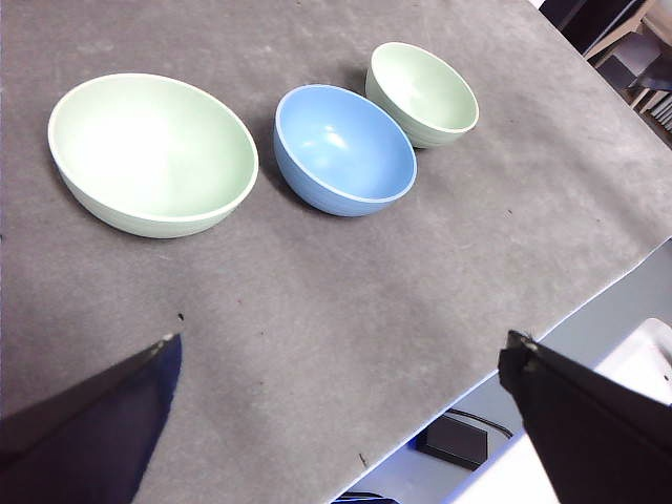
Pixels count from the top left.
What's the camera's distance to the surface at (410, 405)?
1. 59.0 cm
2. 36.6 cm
2
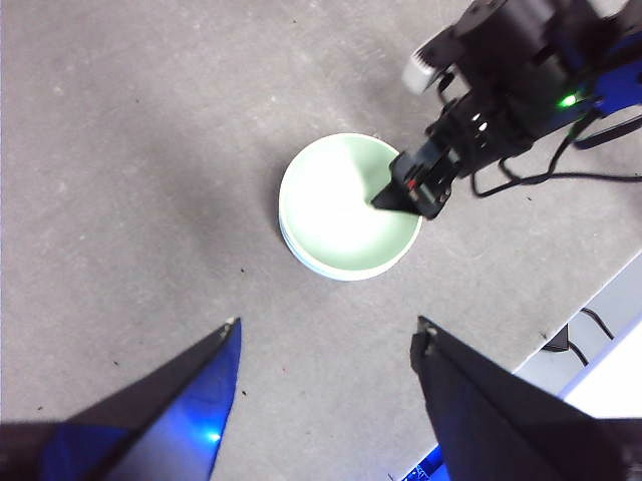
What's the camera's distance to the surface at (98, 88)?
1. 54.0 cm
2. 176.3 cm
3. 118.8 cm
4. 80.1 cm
1
